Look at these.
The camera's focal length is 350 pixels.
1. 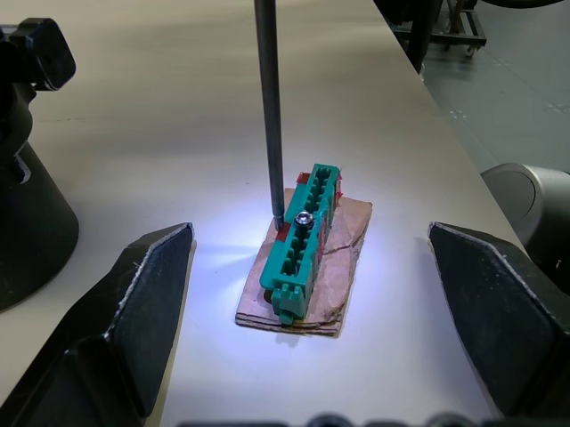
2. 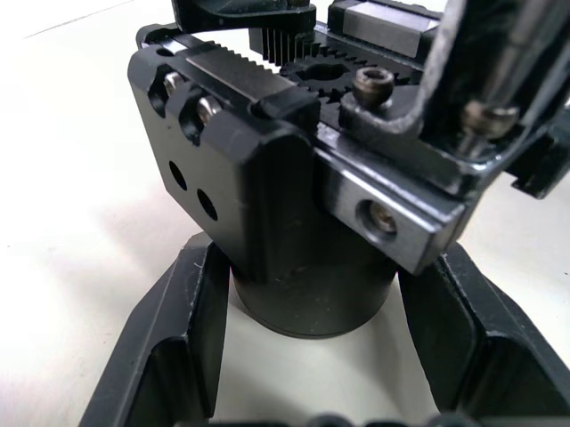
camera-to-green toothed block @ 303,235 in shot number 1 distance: 9.5 centimetres
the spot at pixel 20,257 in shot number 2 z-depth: 10.7 centimetres
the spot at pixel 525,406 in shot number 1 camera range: 6.4 centimetres
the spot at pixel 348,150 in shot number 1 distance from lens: 14.2 centimetres
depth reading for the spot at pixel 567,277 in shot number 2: 10.5 centimetres
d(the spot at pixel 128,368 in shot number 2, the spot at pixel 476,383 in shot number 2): 6.0 centimetres
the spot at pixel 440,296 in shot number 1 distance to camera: 9.9 centimetres
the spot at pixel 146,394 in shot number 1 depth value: 6.7 centimetres
